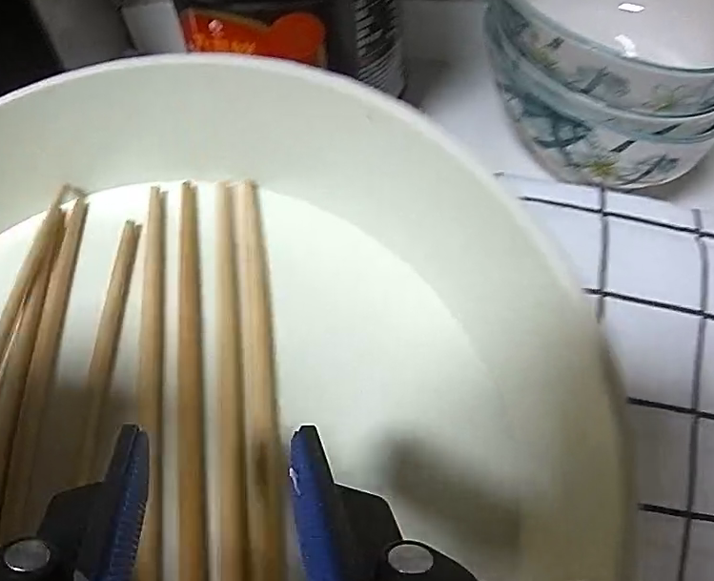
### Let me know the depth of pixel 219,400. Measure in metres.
0.179 m

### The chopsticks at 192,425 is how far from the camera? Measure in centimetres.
17.5 cm

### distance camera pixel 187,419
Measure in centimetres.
17.6 cm

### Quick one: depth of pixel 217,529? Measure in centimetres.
16.0 cm

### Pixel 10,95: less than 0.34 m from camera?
Yes

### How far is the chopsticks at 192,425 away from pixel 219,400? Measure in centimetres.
1.2 cm

